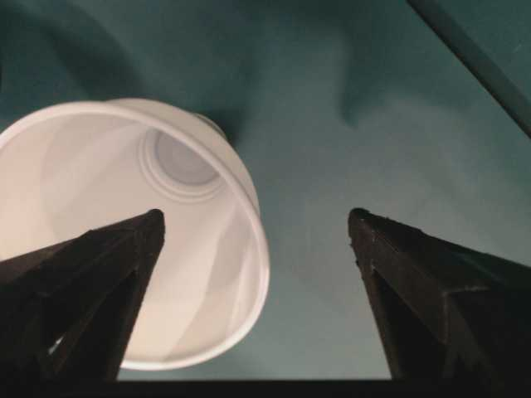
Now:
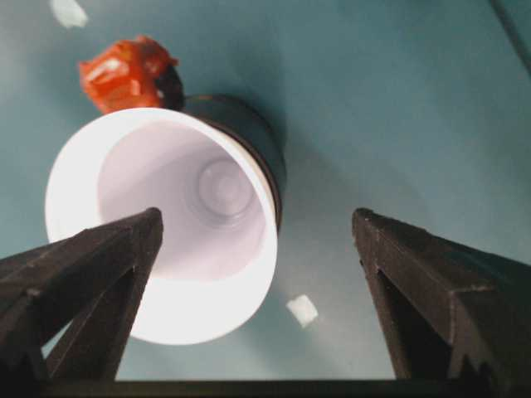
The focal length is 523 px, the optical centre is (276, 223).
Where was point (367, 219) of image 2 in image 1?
on the gripper
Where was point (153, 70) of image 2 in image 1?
out of view
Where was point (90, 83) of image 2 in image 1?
out of view
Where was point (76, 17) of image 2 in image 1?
out of view
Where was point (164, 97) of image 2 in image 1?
out of view
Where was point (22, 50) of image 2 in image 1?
out of view
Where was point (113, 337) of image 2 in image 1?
on the gripper
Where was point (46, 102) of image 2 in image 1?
out of view
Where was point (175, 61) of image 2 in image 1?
out of view
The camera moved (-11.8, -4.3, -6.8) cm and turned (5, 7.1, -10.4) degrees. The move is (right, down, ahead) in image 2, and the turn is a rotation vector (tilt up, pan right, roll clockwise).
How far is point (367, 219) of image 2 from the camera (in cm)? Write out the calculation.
Same point in image 1: it moves with the camera, so can't triangulate
Depth ≈ 11.4 cm
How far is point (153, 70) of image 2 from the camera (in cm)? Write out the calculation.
Same point in image 1: out of view, so can't triangulate
Depth ≈ 18.7 cm
